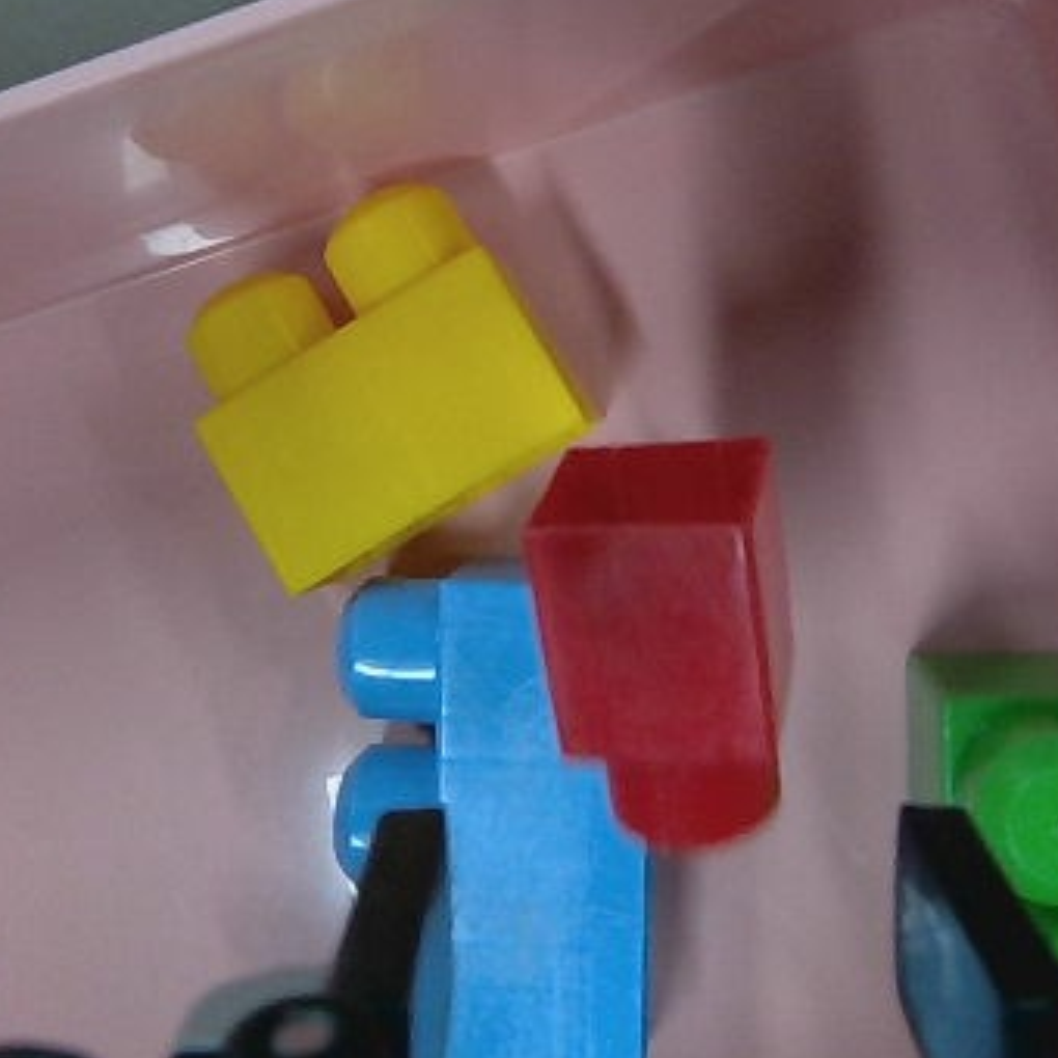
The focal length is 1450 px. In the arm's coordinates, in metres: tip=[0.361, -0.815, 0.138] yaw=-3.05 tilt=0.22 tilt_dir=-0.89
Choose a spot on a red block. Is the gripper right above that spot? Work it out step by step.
Red block: at (651, 630)
Where the gripper would land: (684, 821)
Offset right in the picture ≈ -0.003 m
Offset up in the picture ≈ 0.025 m
Picture right, in the arm's axes = (cos(yaw), sin(yaw)) = (cos(-3.05), sin(-3.05)) = (-0.996, -0.091)
Picture up, in the arm's axes = (-sin(yaw), cos(yaw)) = (0.091, -0.996)
Move = offset right × picture right + offset up × picture up = -0.003 × (-0.996, -0.091) + 0.025 × (0.091, -0.996) = (0.005, -0.025) m
Target = tip + move = (0.361, -0.815) + (0.005, -0.025) = (0.366, -0.840) m
Distance to move = √(0.005² + (-0.025)²) = 0.025 m
Lined up (within 0.02 m)? 0.025 ≥ 0.02, so no
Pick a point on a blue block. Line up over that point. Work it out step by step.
Blue block: at (543, 869)
Where the gripper would land: (684, 821)
Offset right in the picture ≈ -0.029 m
Offset up in the picture ≈ -0.024 m
Picture right, in the arm's axes = (cos(yaw), sin(yaw)) = (cos(-3.05), sin(-3.05)) = (-0.996, -0.091)
Picture up, in the arm's axes = (-sin(yaw), cos(yaw)) = (0.091, -0.996)
Move = offset right × picture right + offset up × picture up = -0.029 × (-0.996, -0.091) + (-0.024) × (0.091, -0.996) = (0.027, 0.027) m
Target = tip + move = (0.361, -0.815) + (0.027, 0.027) = (0.388, -0.788) m
Distance to move = √(0.027² + 0.027²) = 0.038 m
Lined up to begin with (within 0.02 m)? 0.038 ≥ 0.02, so no
